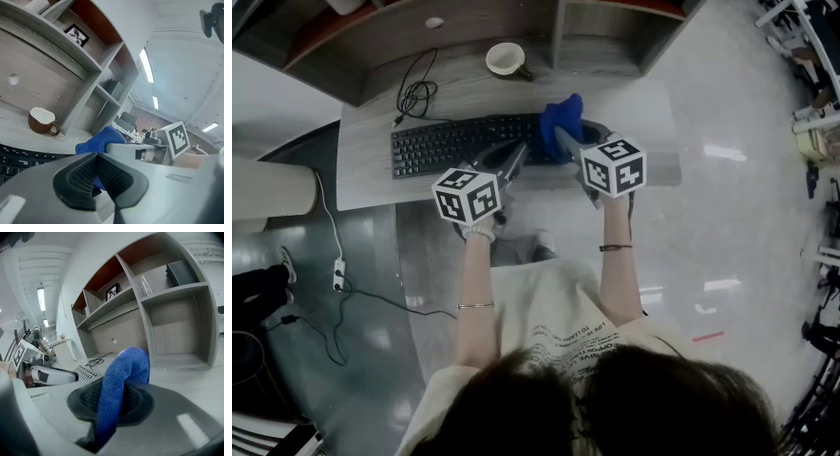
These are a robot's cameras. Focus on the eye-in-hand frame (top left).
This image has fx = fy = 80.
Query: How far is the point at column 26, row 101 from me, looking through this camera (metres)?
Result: 0.227
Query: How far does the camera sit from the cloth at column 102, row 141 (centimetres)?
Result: 17.0
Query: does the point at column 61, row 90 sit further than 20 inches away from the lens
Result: No
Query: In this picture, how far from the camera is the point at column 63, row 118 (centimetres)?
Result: 36.5
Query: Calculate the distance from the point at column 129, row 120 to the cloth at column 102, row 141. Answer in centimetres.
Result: 258.2
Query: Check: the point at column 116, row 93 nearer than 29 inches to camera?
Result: Yes
